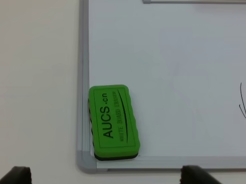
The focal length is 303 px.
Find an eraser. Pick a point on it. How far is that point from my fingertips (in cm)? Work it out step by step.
Where the fingertips would meet: pixel (107, 176), depth: about 12.4 cm
Eraser: pixel (114, 122), depth: about 41.3 cm
Forward = object depth - fingertip depth = 41.3 - 12.4 = 28.9 cm
Right of the fingertips: about 1.8 cm
Down from the fingertips: about -0.3 cm
Distance = sqrt(forward^2 + right^2 + down^2) = sqrt(28.9^2 + 1.8^2 + (-0.3)^2) = 29.0 cm
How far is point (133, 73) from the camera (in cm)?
50.8
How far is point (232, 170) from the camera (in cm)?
41.0
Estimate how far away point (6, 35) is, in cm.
54.9
